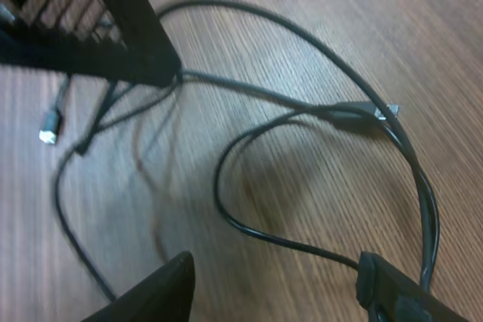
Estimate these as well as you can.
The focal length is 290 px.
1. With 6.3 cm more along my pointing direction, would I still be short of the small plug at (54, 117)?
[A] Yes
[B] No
A
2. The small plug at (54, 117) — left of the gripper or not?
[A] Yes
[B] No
A
